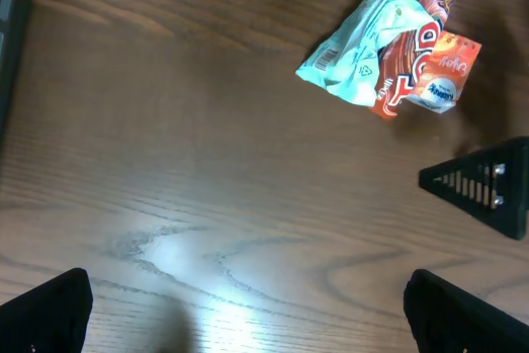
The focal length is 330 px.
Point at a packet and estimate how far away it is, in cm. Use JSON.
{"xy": [437, 91], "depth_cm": 31.4}
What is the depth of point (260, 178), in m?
0.337
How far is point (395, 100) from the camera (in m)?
0.315
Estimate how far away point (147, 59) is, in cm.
31.5
